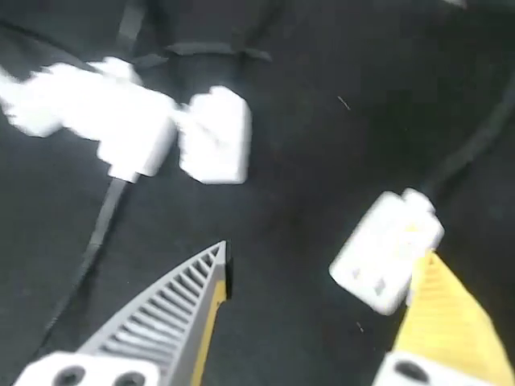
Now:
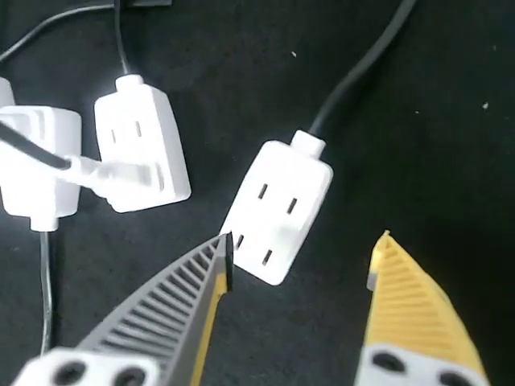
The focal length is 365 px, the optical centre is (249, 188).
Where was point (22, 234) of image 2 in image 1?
[101, 178]
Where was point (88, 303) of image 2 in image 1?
[134, 246]
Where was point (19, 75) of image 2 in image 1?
[141, 66]
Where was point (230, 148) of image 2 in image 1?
[284, 155]
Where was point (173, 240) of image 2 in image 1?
[219, 212]
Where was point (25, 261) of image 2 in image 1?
[94, 201]
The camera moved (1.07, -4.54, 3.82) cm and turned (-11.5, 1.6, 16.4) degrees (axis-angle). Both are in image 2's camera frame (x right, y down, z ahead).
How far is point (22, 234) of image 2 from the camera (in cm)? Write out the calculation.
In image 1: (101, 178)
Lens distortion: small
Corrected for the turn = (101, 178) rotated by (11.5, -1.6, -16.4) degrees = (80, 149)
Shift in y = 149 − 234 = -85 px
Pixels from centre = 149 − 188 = -39 px
Depth = (focal length × move down − pixels from centre × move ahead) ÷ shift = (365 × (-4.54) − (-39) × 3.82) ÷ (-85) = (-1657.1 − (-148.98)) ÷ (-85) = -1508.12 ÷ (-85) = 17.7 cm
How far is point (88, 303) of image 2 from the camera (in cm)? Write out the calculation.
In image 1: (134, 246)
Lens distortion: small
Corrected for the turn = (134, 246) rotated by (11.5, -1.6, -16.4) degrees = (136, 205)
Shift in y = 205 − 303 = -98 px
Pixels from centre = 205 − 188 = 17 px
Depth = (focal length × move down − pixels from centre × move ahead) ÷ shift = (365 × (-4.54) − 17 × 3.82) ÷ (-98) = (-1657.1 − 64.94) ÷ (-98) = -1722.04 ÷ (-98) = 17.6 cm
